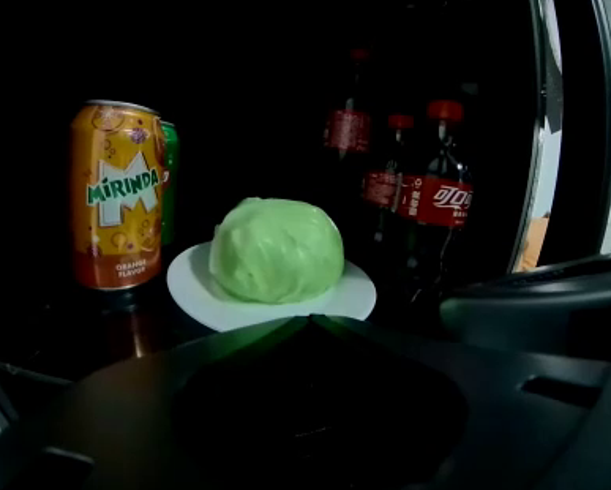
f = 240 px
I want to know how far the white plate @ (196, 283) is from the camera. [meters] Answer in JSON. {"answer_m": 0.150}
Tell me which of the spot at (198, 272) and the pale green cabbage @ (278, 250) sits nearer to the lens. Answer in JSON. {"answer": "pale green cabbage @ (278, 250)"}
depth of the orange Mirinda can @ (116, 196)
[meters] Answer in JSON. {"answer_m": 0.106}
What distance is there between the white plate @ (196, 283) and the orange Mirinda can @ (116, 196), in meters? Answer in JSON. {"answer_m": 0.073}
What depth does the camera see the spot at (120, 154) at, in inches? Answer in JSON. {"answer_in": 3.9}
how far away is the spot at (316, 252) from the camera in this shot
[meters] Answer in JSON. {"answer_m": 0.140}
